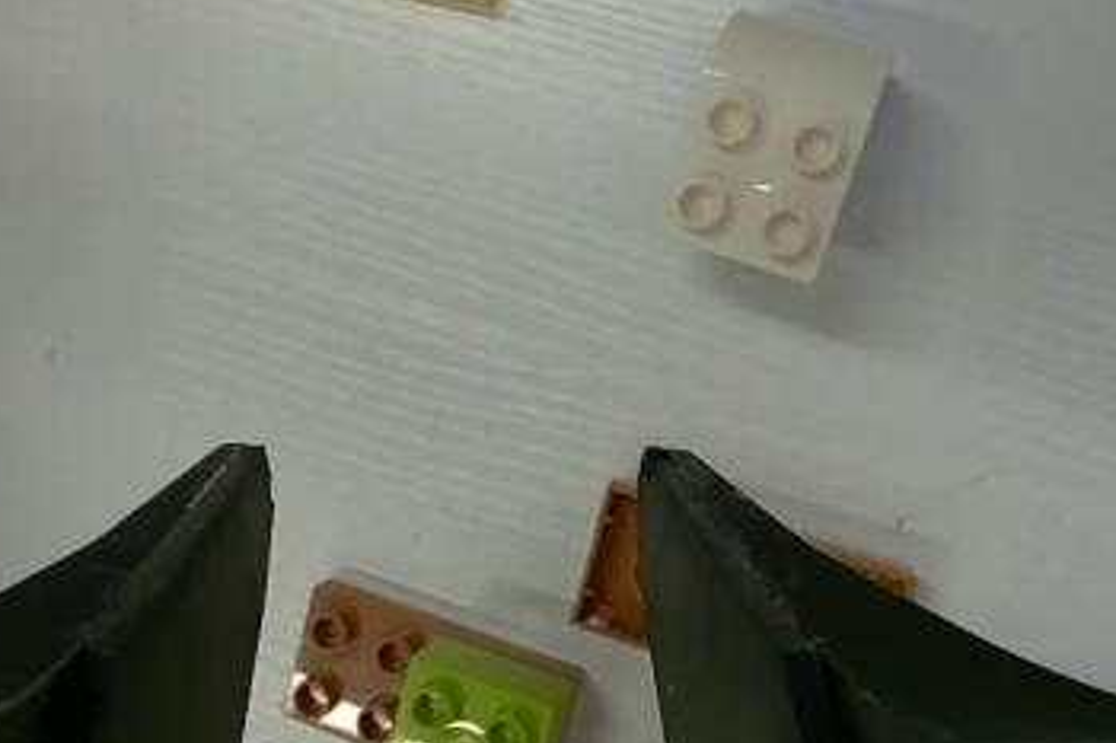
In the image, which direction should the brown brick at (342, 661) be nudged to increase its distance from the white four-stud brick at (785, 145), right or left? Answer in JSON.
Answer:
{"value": "left"}
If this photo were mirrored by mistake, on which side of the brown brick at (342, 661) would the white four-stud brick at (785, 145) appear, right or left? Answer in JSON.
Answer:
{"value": "left"}
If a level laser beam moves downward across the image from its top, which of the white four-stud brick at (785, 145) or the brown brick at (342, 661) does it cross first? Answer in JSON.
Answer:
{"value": "the white four-stud brick"}
